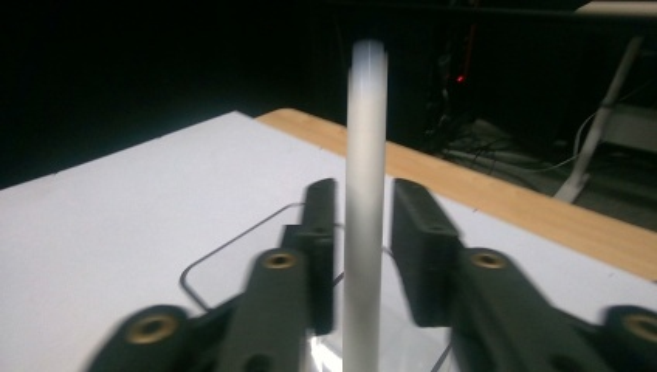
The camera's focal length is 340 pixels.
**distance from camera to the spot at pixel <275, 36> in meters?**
about 1.216 metres

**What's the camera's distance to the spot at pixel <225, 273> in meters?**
about 0.260 metres

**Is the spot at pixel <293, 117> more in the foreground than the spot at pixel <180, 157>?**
nope

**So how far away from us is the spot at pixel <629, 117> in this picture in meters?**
about 1.217 metres

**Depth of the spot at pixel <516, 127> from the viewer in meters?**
about 1.623 metres

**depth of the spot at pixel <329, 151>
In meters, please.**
about 0.426 metres

